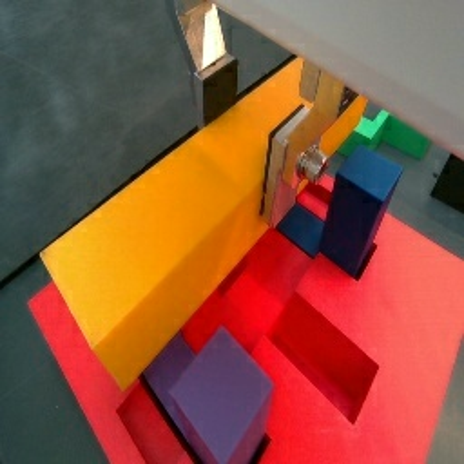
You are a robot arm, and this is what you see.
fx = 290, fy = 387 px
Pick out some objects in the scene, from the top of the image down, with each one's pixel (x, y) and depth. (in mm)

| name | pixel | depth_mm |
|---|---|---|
| green block | [368, 133] | 332 |
| green block | [399, 135] | 356 |
| blue block | [365, 185] | 166 |
| black block | [448, 187] | 301 |
| blue block | [299, 225] | 241 |
| red board | [405, 314] | 186 |
| blue block | [167, 367] | 182 |
| purple block | [222, 399] | 110 |

